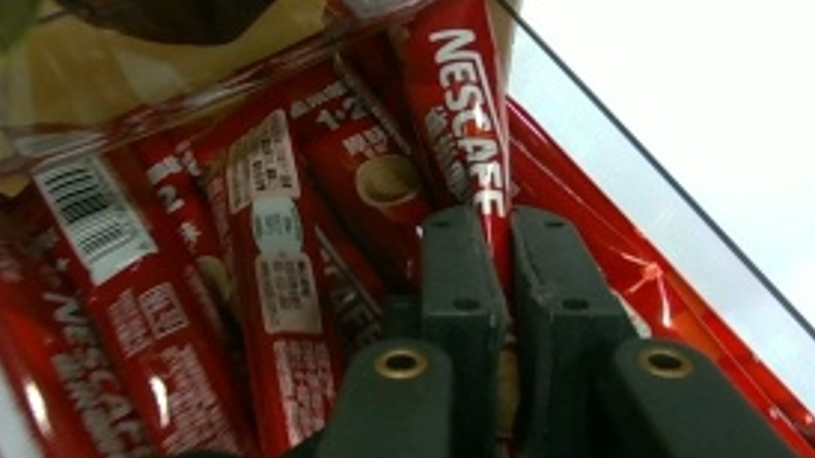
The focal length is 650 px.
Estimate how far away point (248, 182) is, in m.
0.127
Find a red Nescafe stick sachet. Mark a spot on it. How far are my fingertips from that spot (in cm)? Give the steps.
Where the fingertips would meet: pixel (495, 257), depth: about 11.4 cm
Red Nescafe stick sachet: pixel (87, 429), depth: about 10.1 cm
Ahead = object depth - fingertip depth = 10.1 - 11.4 = -1.3 cm
Right of the fingertips: about -6.5 cm
Down from the fingertips: about 2.7 cm
Straight-line distance = sqrt(ahead^2 + right^2 + down^2) = sqrt((-1.3)^2 + (-6.5)^2 + 2.7^2) = 7.2 cm
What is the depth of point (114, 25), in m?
0.086
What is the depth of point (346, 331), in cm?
11.2
